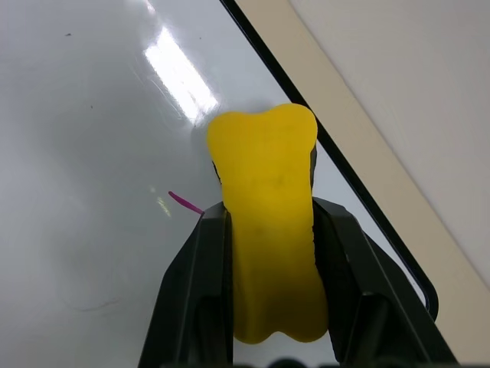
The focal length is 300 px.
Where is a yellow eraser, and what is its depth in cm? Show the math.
Position in the image: (264, 152)
Endpoints: (261, 113), (272, 332)
Size in pixels = √((272 - 261)² + (332 - 113)²) = 219 px
Physical size ≈ 6.3 cm
Depth = focal length × physical size / size in pixels = 300 × 6.3 / 219 = 8.6 cm
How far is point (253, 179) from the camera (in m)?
0.088
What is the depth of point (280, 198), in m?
0.085
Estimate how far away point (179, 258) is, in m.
0.072
